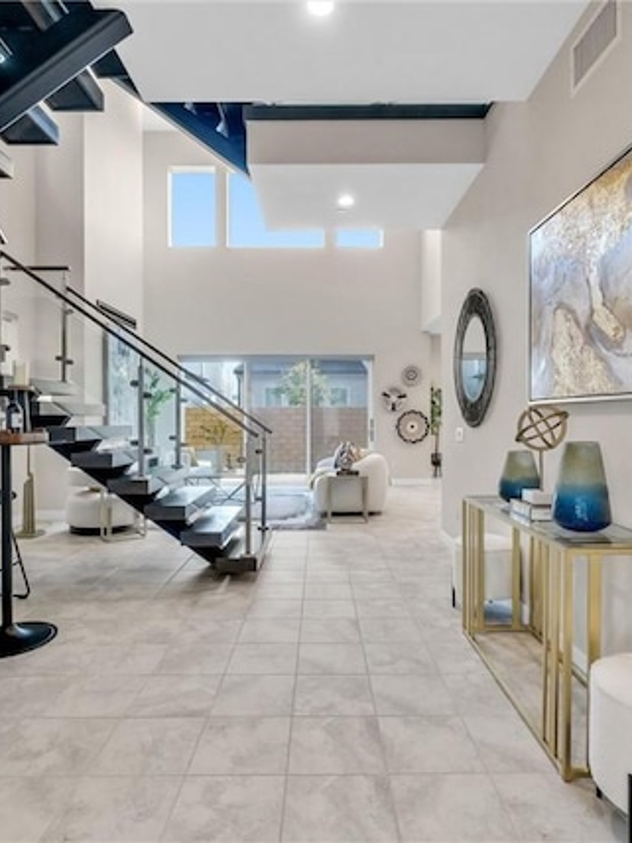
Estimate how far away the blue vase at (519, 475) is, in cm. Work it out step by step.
Opposite edges: (519, 448), (519, 498)
Real size ≈ 26.3 cm
Size in the image = 498 − 448 = 50 px
Focal length ≈ 530 px
Distance from the camera = focal length × real size ÷ size in the image = 530 × 26.3 ÷ 50 = 278.8 cm
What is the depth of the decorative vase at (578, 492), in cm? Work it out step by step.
Opposite edges: (581, 440), (581, 532)
Real size ≈ 35.7 cm
Size in the image = 532 − 440 = 92 px
Distance from the camera = focal length × real size ÷ size in the image = 530 × 35.7 ÷ 92 = 205.7 cm
